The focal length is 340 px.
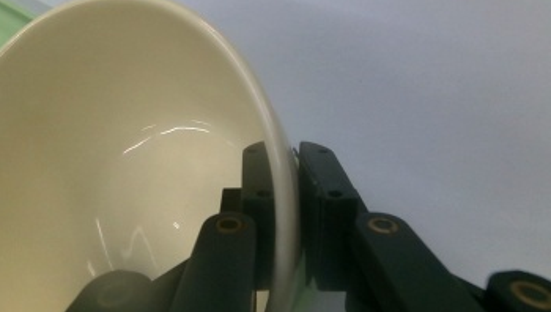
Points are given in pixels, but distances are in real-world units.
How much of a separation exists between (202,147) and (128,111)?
1.33 inches

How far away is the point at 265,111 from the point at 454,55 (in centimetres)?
9.0

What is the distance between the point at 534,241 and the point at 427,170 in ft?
0.12

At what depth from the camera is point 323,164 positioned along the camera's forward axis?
0.288ft

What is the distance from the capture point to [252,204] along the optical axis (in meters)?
0.07

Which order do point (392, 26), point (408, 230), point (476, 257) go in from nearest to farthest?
point (408, 230) → point (476, 257) → point (392, 26)

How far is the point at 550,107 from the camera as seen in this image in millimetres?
121

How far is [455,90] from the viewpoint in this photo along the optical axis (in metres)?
0.13

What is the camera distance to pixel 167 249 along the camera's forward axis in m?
0.13

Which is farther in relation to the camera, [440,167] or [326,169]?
[440,167]

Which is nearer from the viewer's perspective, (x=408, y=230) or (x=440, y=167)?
(x=408, y=230)

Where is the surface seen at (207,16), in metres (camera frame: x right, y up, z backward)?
(-0.034, 0.069, -0.166)

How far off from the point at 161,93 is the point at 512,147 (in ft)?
0.41

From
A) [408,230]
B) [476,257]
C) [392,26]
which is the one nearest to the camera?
[408,230]

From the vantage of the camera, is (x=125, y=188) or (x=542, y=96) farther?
(x=125, y=188)

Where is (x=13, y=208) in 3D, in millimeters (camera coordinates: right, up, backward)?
(-107, -22, -133)

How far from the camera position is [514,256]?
11.4 centimetres

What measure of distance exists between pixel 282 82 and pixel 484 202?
87mm

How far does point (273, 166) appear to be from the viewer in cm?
8.1

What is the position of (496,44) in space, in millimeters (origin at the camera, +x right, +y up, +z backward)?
(81, 41, -129)

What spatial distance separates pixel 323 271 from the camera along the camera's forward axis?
0.08 metres

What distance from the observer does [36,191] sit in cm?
13.8

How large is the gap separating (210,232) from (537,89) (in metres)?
0.12
